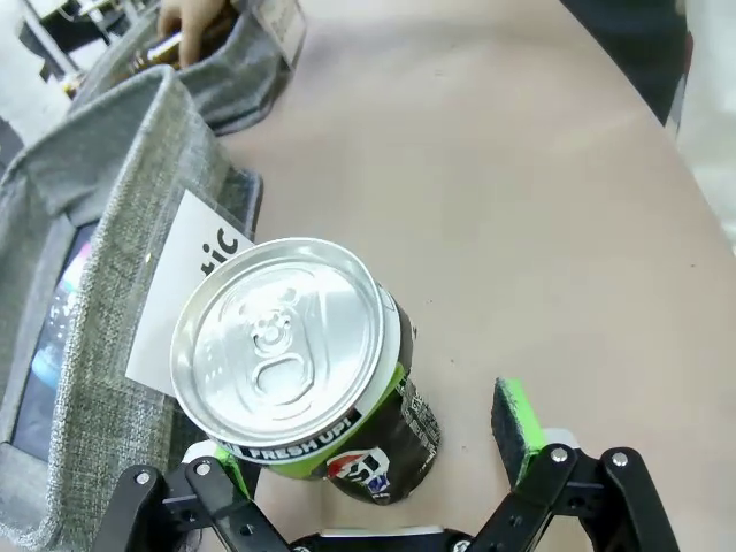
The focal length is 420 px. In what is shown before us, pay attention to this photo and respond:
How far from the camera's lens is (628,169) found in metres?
0.257

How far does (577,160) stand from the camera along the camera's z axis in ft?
0.880

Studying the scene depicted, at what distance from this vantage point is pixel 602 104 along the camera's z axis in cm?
29.7

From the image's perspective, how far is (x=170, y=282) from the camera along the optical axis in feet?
0.620

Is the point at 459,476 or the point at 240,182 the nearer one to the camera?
the point at 459,476

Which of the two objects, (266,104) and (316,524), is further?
(266,104)

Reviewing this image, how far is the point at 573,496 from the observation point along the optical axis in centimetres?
8.4

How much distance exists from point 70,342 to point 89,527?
7.4 centimetres

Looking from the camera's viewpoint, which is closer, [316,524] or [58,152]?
[316,524]

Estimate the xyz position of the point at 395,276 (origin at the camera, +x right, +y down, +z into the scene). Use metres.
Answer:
(0.016, -0.005, 0.246)

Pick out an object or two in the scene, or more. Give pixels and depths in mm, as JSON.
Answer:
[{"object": "black can", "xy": [301, 368], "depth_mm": 87}]

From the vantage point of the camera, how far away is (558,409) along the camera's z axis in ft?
0.620

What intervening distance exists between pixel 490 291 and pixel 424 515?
126 mm

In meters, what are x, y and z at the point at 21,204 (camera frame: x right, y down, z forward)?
(-0.313, -0.072, 0.277)

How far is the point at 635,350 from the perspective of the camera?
0.195m

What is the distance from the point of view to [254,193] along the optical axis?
0.299m

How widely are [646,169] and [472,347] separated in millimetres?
197

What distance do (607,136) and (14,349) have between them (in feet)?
1.703
